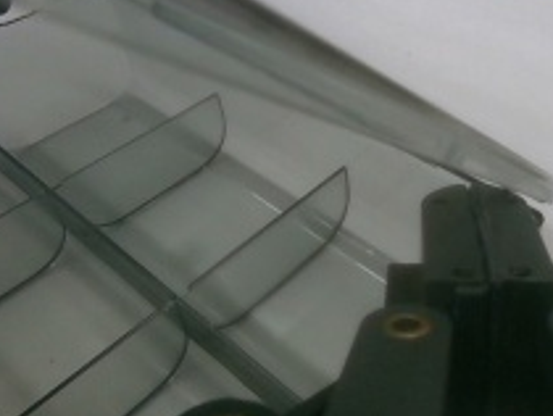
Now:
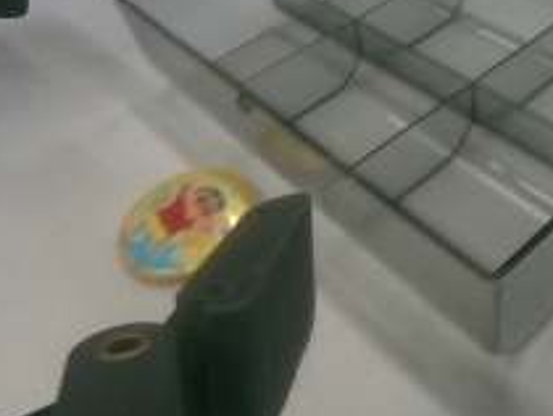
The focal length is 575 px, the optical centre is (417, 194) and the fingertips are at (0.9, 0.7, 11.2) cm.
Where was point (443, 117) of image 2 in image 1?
[158, 326]
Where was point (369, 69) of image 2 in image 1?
[79, 247]
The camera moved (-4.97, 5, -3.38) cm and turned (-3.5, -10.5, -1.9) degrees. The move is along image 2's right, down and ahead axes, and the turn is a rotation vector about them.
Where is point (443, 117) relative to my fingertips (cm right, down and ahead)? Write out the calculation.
Match in image 1: (158, 326)
Lens distortion: small
With the camera's turn undone = (158, 326) rotated by (3.5, 10.5, 1.9) degrees = (275, 276)
Shift in x = 275 - 443 = -168 px
Pixels from centre = 275 - 417 = -142 px
Depth = (focal length * move right - pixels from centre * move ahead) / shift = (575 * (-4.97) - (-142) * (-3.38)) / (-168) = (-2857.75 - 479.96) / (-168) = -3337.71 / (-168) = 19.9 cm
Right of the camera = (x - centre x) * depth / focal length = (443 - 417) * 19.9 / 575 = 0.9 cm
Down from the camera = (y - centre y) * depth / focal length = (117 - 194) * 19.9 / 575 = -2.7 cm
Offset = (right, down, depth) - fingertips = (0.9, -2.7, 19.9) - (0.9, 0.7, 11.2) = (0.0, -3.4, 8.7) cm
Between the fingers? no
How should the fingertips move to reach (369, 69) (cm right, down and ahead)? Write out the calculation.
Match in image 1: (79, 247)
Lens distortion: small
With the camera's turn undone = (79, 247) rotated by (3.5, 10.5, 1.9) degrees = (208, 200)
Shift in x = 208 - 369 = -161 px
Pixels from centre = 208 - 417 = -209 px
Depth = (focal length * move right - pixels from centre * move ahead) / shift = (575 * (-4.97) - (-209) * (-3.38)) / (-161) = (-2857.75 - 706.42) / (-161) = -3564.17 / (-161) = 22.1 cm
Right of the camera = (x - centre x) * depth / focal length = (369 - 417) * 22.1 / 575 = -1.8 cm
Down from the camera = (y - centre y) * depth / focal length = (69 - 194) * 22.1 / 575 = -4.8 cm
Offset = (right, down, depth) - fingertips = (-1.8, -4.8, 22.1) - (0.9, 0.7, 11.2) = (-2.7, -5.5, 10.9) cm
Between the fingers? no
